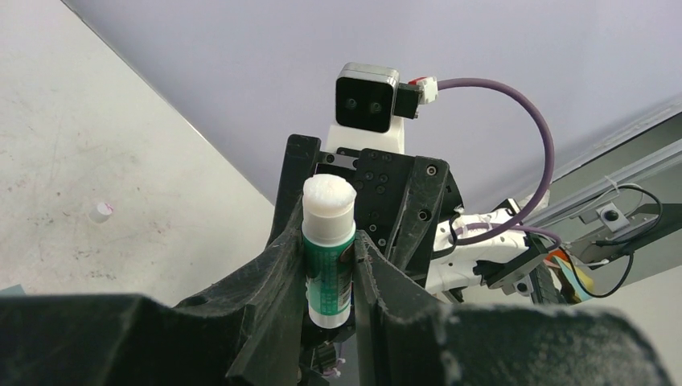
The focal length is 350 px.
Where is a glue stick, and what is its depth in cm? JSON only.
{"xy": [327, 228], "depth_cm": 11.7}
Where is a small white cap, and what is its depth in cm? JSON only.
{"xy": [103, 211], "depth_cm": 44.2}
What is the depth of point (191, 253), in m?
0.541
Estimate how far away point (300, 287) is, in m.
0.126
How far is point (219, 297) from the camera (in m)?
0.075
